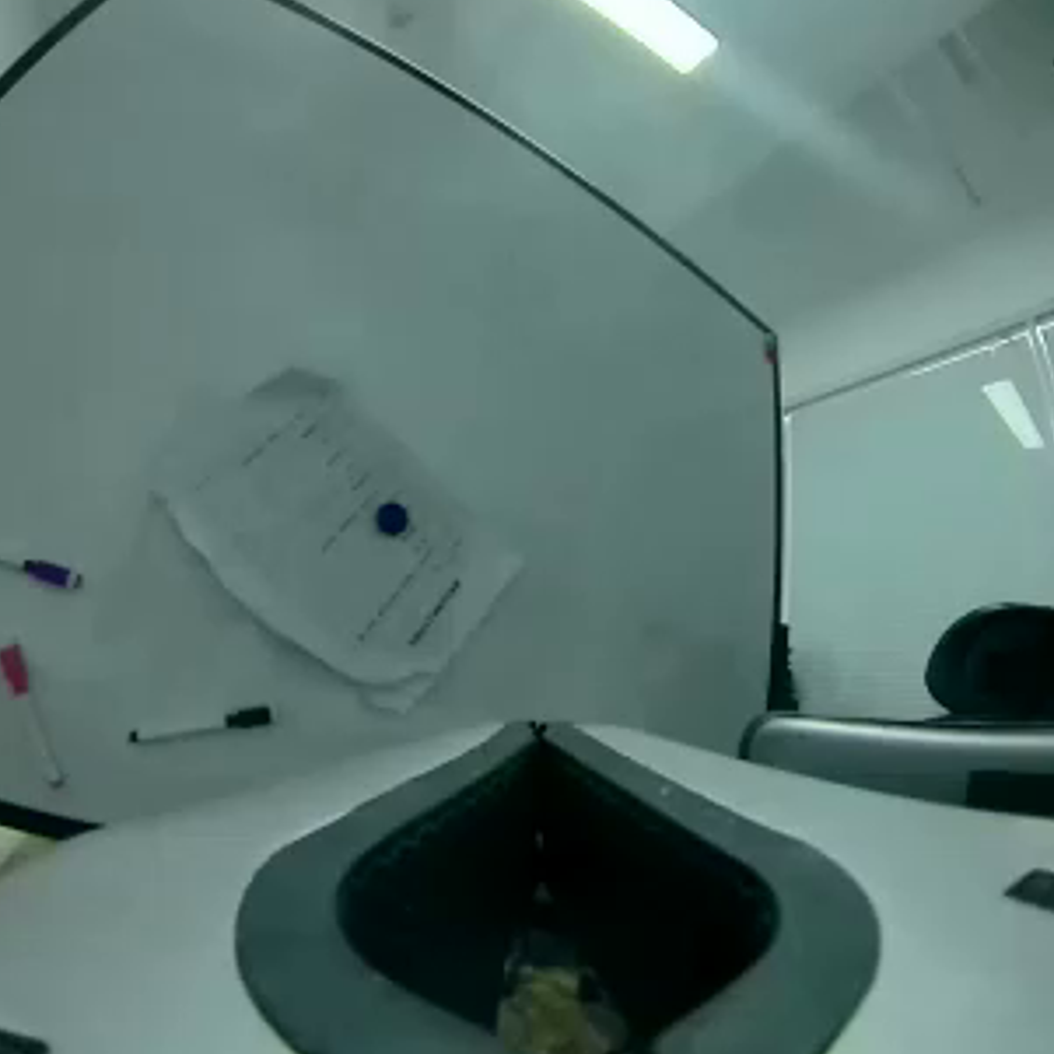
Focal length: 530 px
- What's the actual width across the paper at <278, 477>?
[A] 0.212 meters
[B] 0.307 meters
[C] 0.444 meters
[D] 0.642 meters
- A
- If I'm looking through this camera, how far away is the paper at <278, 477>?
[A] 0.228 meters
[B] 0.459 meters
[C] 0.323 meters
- B
